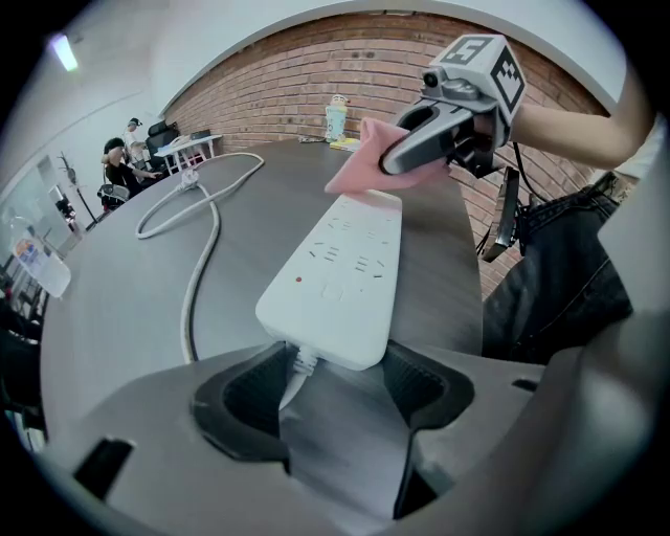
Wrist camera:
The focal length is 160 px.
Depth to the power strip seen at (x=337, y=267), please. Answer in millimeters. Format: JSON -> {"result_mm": 121}
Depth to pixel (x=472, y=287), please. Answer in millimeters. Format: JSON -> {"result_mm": 158}
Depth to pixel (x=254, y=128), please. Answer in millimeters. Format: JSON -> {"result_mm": 921}
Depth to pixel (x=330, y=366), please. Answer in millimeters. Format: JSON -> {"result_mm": 99}
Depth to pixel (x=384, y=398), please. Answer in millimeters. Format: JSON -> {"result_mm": 87}
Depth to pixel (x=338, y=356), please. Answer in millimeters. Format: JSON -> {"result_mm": 83}
